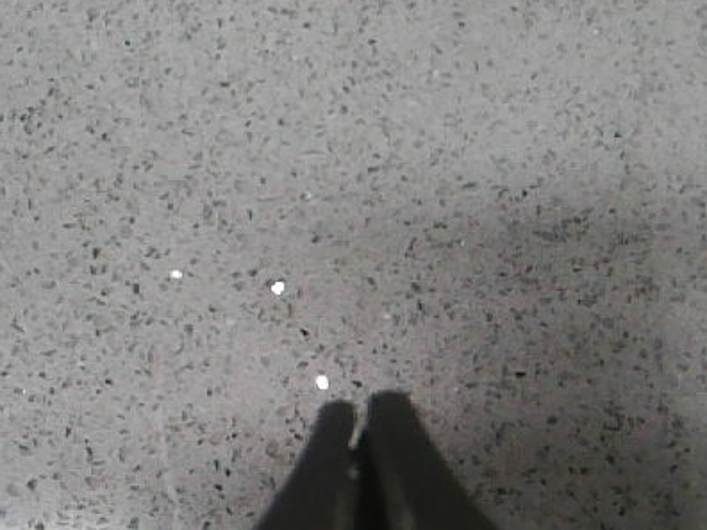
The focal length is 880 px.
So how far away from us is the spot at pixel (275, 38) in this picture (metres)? 0.257 m
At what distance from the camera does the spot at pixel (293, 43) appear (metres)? 0.257 m
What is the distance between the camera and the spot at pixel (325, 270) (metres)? 0.245 m
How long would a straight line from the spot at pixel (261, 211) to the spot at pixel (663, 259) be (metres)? 0.115 m
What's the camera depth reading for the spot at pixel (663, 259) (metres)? 0.250 m
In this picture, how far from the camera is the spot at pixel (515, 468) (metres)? 0.237 m
